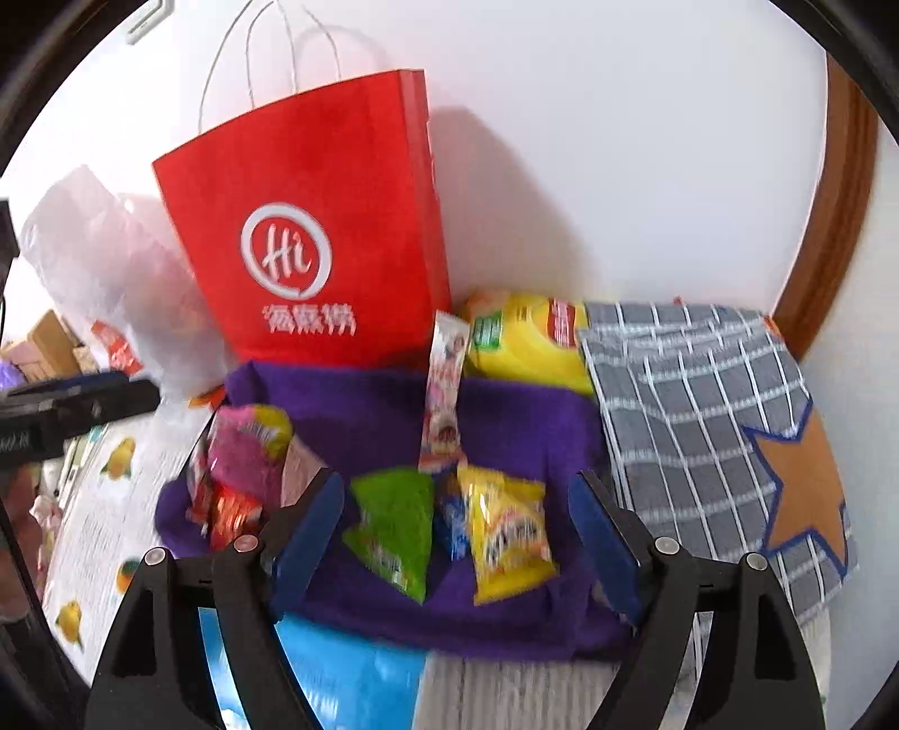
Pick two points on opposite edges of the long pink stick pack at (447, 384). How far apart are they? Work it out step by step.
True span ~ 12.7 cm
Opposite edges: (438, 473), (454, 316)
Apparent span = sqrt((454 - 438)**2 + (473 - 316)**2) = 158 px
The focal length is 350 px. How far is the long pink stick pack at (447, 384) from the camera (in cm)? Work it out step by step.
Depth = focal length * true span / apparent span = 350 * 12.7 / 158 = 28.1 cm
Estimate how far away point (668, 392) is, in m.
0.267
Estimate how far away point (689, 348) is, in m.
0.277
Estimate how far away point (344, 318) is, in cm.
26.8
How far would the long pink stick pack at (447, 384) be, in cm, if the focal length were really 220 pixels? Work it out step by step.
Depth = focal length * true span / apparent span = 220 * 12.7 / 158 = 17.7 cm
